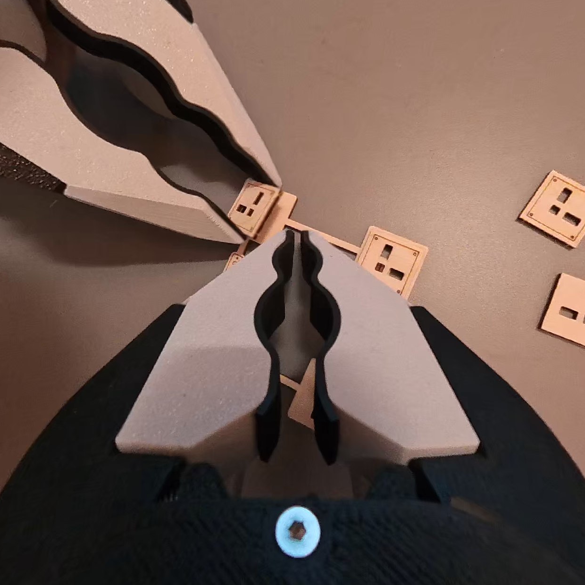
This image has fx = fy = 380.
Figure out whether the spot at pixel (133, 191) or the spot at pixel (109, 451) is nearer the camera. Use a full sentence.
Of the spot at pixel (109, 451) and the spot at pixel (133, 191), the camera is closer to the spot at pixel (109, 451).
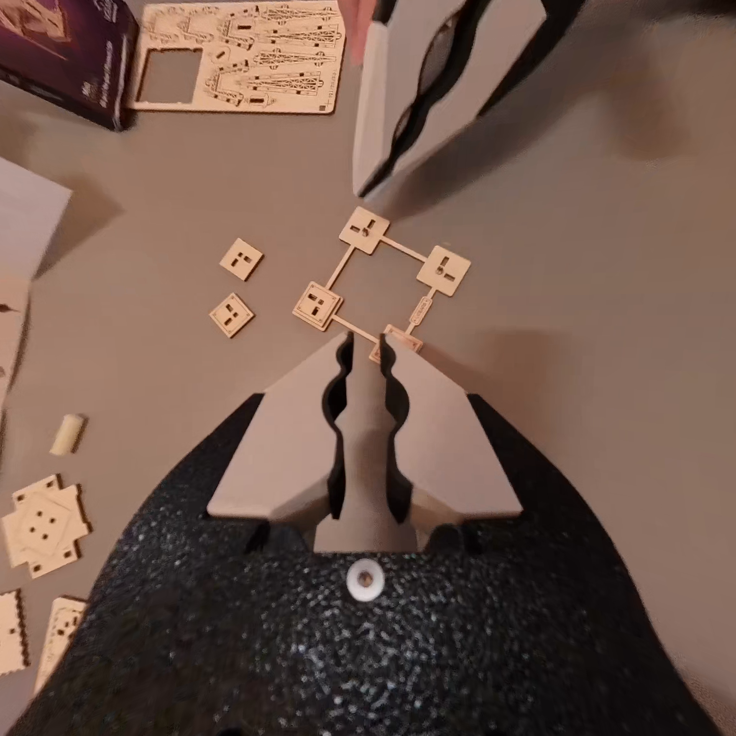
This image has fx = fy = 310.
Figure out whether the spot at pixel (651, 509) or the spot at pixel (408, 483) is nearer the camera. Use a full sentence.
Of the spot at pixel (408, 483) and the spot at pixel (651, 509), the camera is closer to the spot at pixel (408, 483).
